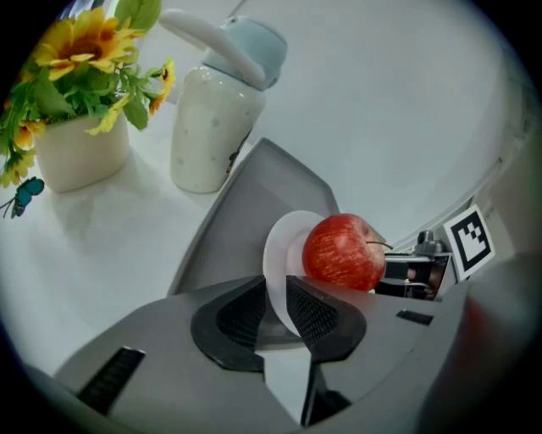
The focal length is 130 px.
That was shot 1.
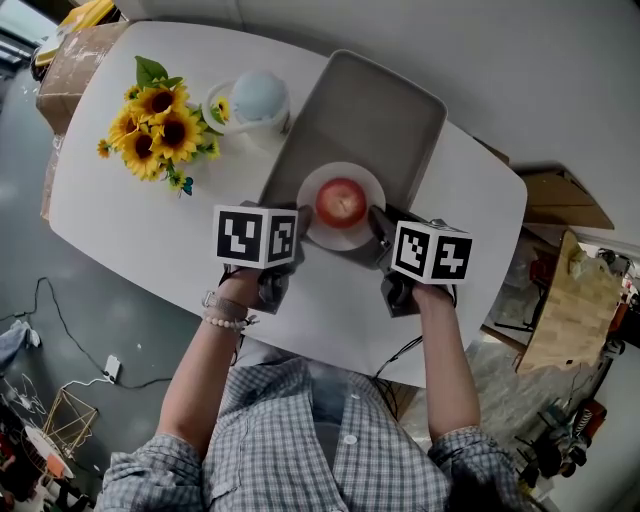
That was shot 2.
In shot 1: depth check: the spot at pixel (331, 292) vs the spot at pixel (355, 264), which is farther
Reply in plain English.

Comparing the spot at pixel (355, 264) and the spot at pixel (331, 292), the more distant object is the spot at pixel (355, 264).

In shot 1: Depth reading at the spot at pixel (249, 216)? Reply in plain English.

In camera coordinates, the spot at pixel (249, 216) has a depth of 0.156 m.

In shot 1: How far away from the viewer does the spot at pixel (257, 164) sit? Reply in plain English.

The estimated depth of the spot at pixel (257, 164) from the camera is 0.229 m.

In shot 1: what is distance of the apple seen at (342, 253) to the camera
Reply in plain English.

From where the picture was taken, the apple seen at (342, 253) is about 0.105 m away.

